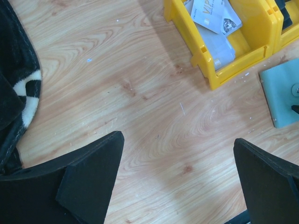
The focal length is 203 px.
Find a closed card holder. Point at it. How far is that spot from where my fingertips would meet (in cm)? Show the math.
Where the fingertips would meet: pixel (174, 139), depth ≈ 14.9 cm
Closed card holder: pixel (282, 95), depth ≈ 34.7 cm
Ahead = object depth − fingertip depth = 34.7 − 14.9 = 19.8 cm
Right of the fingertips ≈ 18.6 cm
Down from the fingertips ≈ -5.0 cm
Distance = √(ahead² + right² + down²) = √(19.8² + 18.6² + (-5.0)²) = 27.6 cm
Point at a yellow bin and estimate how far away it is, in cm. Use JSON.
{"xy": [230, 67], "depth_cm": 31.0}
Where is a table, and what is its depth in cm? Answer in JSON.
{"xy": [128, 56], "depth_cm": 33.9}
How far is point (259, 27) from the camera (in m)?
0.310
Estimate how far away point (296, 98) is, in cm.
34.9
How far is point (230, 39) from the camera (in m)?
0.355
